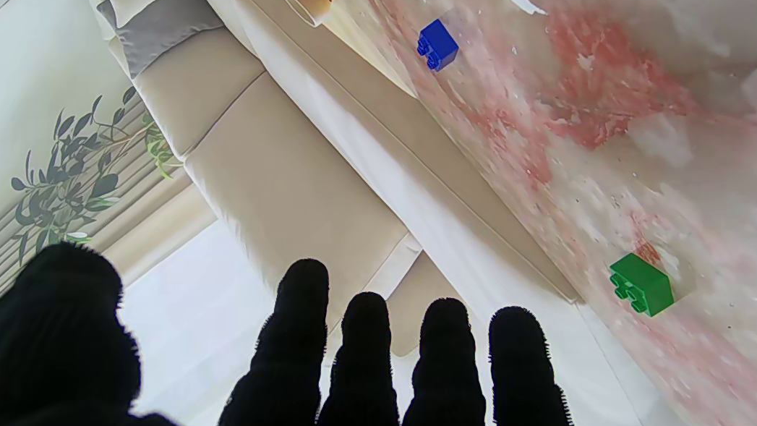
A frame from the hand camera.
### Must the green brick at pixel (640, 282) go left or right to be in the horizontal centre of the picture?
left

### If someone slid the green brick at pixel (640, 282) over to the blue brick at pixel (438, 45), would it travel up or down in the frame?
up

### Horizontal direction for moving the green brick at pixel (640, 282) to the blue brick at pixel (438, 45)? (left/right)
left

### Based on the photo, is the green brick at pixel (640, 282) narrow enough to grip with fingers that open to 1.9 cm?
no

